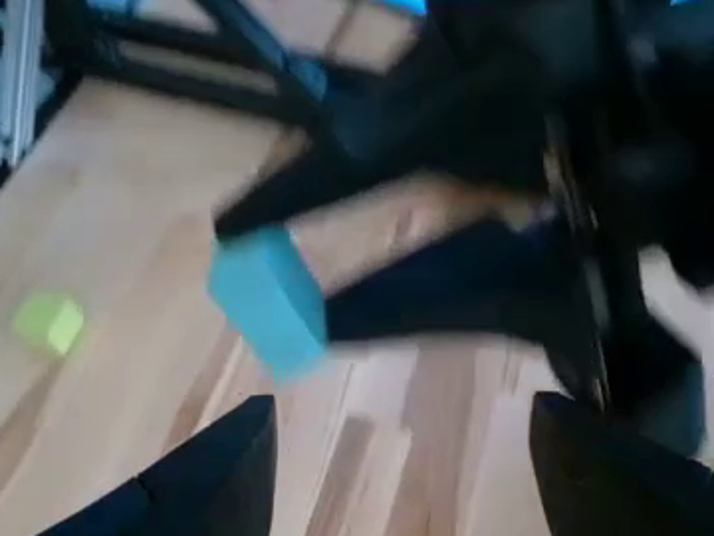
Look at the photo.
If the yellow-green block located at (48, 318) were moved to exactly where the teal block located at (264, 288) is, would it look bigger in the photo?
yes
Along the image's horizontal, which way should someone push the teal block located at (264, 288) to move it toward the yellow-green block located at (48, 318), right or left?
left
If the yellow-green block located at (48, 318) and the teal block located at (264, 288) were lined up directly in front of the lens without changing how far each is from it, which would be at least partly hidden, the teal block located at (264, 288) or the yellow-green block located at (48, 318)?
the yellow-green block
